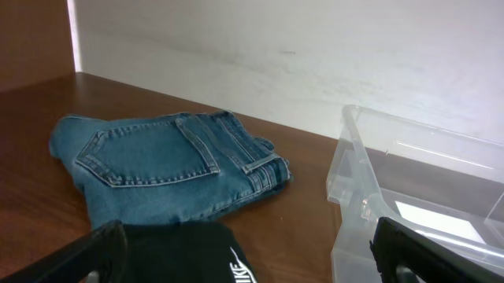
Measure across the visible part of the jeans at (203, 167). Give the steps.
Actual span ~ 28.0 cm
Endpoints: (68, 171), (287, 166)
Span in pixels = sqrt((287 - 68)**2 + (171 - 166)**2) = 219 px
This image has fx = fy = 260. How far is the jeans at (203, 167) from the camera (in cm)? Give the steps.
Distance = focal length * actual span / span in pixels = 260 * 28.0 / 219 = 33.2 cm
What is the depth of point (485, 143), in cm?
39.9
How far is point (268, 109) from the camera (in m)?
0.624
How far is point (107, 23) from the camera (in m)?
0.608
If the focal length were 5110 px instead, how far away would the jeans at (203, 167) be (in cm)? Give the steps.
Distance = focal length * actual span / span in pixels = 5110 * 28.0 / 219 = 653.3 cm
